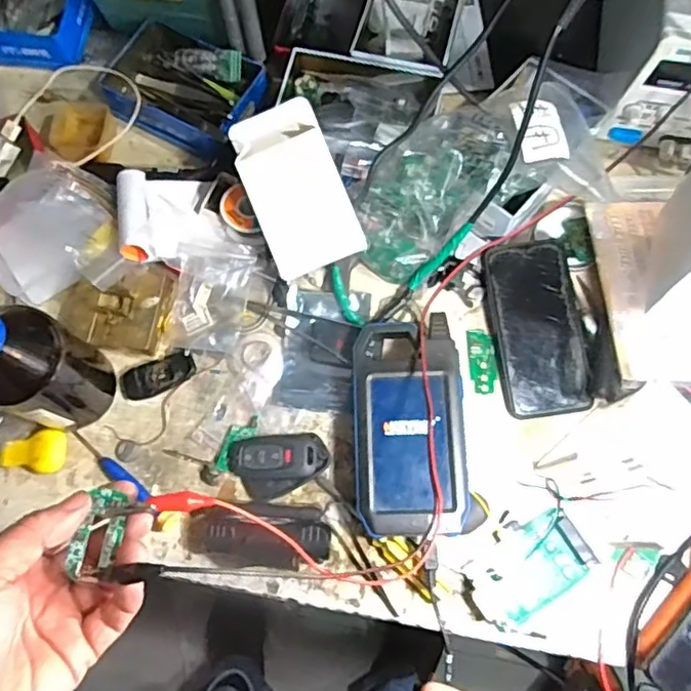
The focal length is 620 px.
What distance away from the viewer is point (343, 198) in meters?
0.568

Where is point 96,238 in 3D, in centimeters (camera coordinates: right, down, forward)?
(-22.6, -9.7, 56.5)

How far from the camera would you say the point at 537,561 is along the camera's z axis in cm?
51.6

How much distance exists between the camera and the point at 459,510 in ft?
1.645

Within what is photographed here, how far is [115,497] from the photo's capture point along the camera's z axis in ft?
1.064

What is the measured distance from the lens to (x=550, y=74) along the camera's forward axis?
596 millimetres

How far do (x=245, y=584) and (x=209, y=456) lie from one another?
0.114 m

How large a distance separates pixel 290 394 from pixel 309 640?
79.0 centimetres

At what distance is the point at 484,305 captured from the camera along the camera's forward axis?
1.929 feet

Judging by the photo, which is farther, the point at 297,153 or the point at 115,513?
the point at 297,153

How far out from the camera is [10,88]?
2.198 feet

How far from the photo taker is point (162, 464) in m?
0.554

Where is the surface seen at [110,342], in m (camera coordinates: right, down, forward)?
(-0.212, -0.002, 0.560)

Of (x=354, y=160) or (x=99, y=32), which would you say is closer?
(x=354, y=160)

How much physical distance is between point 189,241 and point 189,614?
87.8 centimetres

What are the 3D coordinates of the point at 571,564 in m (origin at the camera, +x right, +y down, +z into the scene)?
(0.186, 0.180, 0.512)

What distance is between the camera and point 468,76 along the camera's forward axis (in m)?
0.650

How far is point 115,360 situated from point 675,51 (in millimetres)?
549

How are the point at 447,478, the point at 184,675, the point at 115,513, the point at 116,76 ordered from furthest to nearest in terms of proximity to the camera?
the point at 184,675 → the point at 116,76 → the point at 447,478 → the point at 115,513

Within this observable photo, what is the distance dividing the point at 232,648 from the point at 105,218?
88.7 centimetres

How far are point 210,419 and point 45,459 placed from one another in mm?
147

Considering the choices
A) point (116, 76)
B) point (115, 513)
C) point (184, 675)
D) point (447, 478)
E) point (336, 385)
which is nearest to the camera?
point (115, 513)
